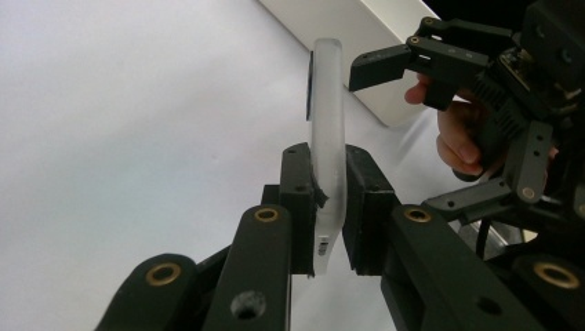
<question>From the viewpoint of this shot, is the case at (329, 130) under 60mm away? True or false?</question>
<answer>False.</answer>
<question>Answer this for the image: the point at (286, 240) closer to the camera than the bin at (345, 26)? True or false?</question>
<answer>True.</answer>
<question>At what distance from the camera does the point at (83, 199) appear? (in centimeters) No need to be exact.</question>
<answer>About 21cm.</answer>
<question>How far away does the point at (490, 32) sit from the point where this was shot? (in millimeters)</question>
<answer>About 192mm.</answer>
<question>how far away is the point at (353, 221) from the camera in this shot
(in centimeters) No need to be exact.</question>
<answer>About 8cm.</answer>
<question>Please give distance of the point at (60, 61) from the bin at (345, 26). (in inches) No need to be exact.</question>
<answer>About 10in.</answer>
